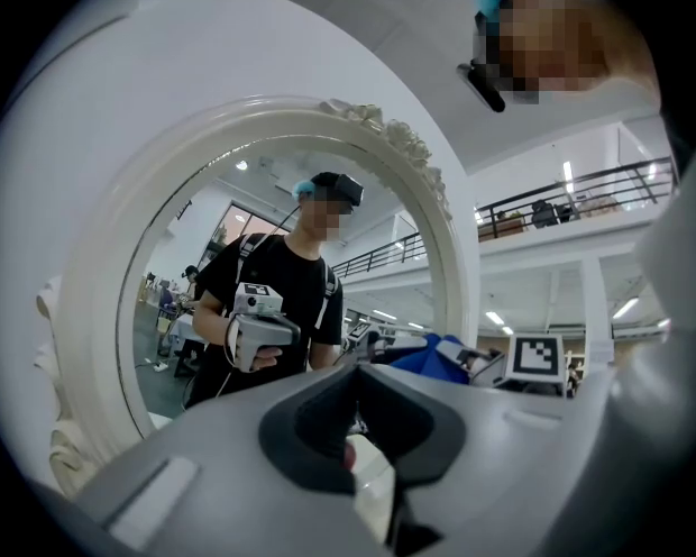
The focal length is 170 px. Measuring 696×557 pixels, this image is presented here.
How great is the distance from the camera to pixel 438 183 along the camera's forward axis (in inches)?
10.77

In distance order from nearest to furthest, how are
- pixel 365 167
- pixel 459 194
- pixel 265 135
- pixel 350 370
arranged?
pixel 350 370 → pixel 265 135 → pixel 365 167 → pixel 459 194

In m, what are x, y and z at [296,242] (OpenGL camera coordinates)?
(-0.191, 0.137, -0.614)

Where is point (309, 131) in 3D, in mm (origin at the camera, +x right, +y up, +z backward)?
(-52, 193, -181)

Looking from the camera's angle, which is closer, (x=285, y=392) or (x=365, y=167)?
(x=285, y=392)

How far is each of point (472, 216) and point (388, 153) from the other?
20.91 inches

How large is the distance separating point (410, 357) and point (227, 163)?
1.282 feet

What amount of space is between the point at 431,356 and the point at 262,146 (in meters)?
0.39

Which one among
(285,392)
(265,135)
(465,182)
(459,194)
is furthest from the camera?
(465,182)

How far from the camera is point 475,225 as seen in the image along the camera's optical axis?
576 millimetres

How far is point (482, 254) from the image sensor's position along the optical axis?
2.03 metres

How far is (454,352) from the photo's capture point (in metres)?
0.21

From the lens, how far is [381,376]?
3.44 inches

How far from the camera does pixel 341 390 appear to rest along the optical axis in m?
0.09

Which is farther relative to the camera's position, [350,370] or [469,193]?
[469,193]

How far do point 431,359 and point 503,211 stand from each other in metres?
3.38

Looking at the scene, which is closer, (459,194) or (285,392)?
(285,392)

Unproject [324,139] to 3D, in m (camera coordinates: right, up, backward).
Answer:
(-0.034, 0.201, -0.206)

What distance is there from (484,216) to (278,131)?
137.66 inches

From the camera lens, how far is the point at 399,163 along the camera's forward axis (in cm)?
25.6

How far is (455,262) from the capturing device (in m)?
0.30

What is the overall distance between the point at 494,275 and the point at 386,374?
283.5 centimetres

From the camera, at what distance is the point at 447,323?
0.30 metres
